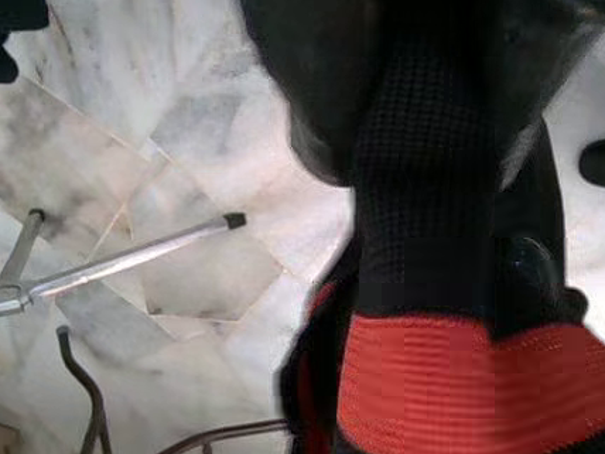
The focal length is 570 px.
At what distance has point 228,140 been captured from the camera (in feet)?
2.777

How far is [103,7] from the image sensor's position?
2.813 feet

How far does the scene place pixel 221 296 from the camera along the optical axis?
1055mm

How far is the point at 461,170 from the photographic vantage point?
0.062 meters

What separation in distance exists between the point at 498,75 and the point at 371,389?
0.037 m

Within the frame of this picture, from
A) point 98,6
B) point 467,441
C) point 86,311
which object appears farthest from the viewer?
point 86,311

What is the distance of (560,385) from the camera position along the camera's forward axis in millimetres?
59

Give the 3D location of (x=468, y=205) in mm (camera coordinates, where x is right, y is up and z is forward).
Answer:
(18, 2, 61)

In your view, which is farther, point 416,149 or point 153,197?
point 153,197

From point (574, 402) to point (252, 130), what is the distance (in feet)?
2.576

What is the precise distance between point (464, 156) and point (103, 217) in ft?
3.451

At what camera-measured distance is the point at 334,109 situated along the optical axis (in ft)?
0.221

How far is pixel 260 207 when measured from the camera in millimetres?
834

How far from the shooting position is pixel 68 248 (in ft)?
3.707

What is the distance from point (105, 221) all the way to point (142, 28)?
36.3 centimetres

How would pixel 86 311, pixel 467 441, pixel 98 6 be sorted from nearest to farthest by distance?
pixel 467 441 → pixel 98 6 → pixel 86 311

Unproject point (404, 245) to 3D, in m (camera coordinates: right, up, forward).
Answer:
(0.011, -0.002, 0.062)

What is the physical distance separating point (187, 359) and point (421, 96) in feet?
3.887

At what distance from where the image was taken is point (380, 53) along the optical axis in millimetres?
61

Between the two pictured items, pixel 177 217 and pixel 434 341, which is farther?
pixel 177 217

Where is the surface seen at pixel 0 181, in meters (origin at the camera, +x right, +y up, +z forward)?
(-0.545, 0.083, 1.102)

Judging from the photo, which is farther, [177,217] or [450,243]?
[177,217]

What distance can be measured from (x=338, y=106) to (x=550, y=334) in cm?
3.5
